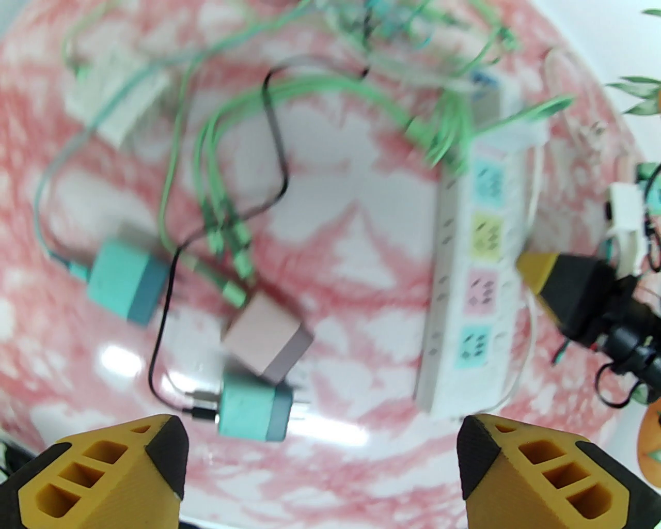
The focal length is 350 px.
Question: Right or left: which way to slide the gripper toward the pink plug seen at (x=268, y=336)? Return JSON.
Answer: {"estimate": "left"}

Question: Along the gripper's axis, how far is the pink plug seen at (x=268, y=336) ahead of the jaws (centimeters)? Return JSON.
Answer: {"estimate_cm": 10.2}

